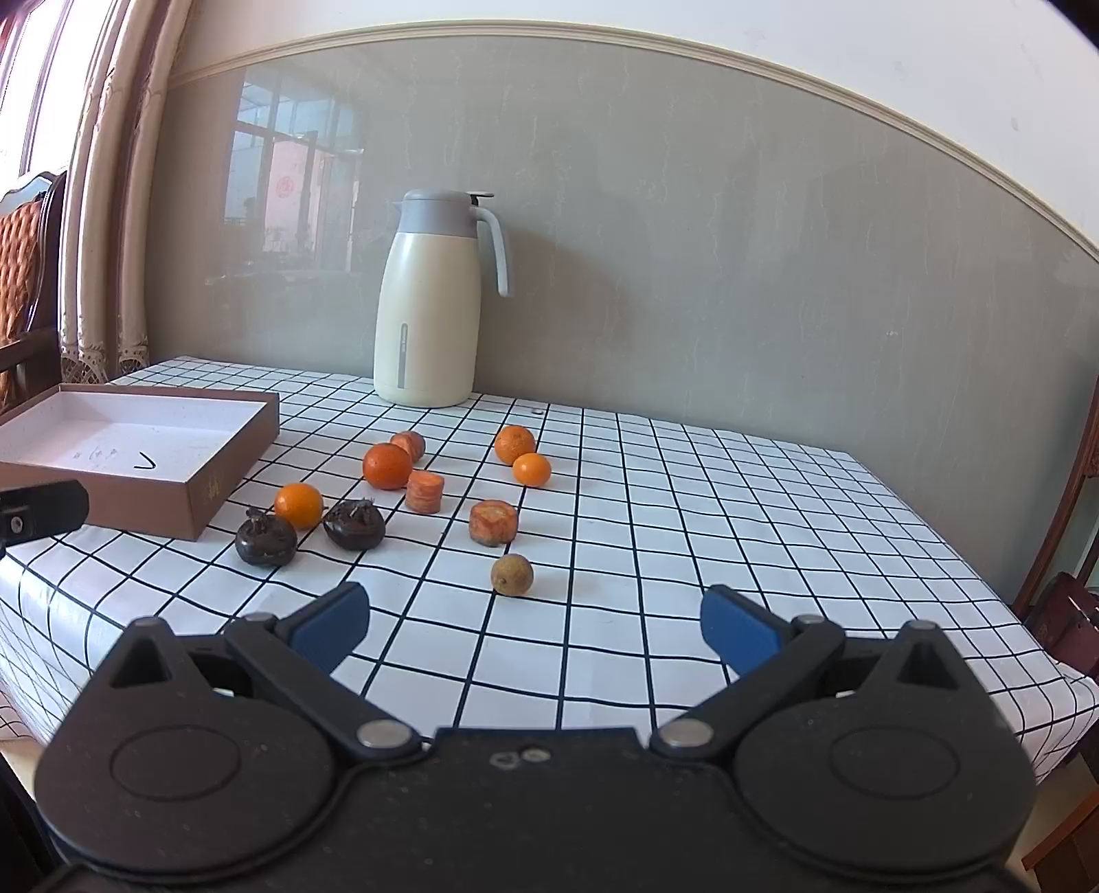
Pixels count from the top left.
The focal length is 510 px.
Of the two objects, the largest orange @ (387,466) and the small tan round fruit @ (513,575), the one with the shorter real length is the small tan round fruit.
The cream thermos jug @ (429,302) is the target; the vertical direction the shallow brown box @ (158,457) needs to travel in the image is up.
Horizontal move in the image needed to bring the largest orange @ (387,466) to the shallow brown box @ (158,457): left.
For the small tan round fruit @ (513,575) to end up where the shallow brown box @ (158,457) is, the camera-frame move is 14 inches to the left, 3 inches up and 4 inches forward.
